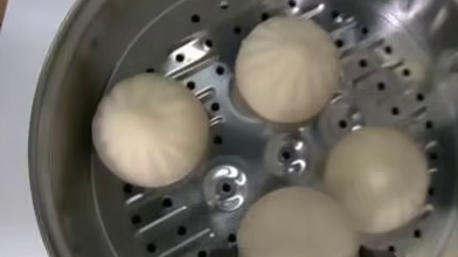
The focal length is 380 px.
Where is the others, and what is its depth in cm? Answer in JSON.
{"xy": [150, 129], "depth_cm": 23.7}
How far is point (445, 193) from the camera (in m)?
0.294
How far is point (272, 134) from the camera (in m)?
0.290
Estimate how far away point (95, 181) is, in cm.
26.8
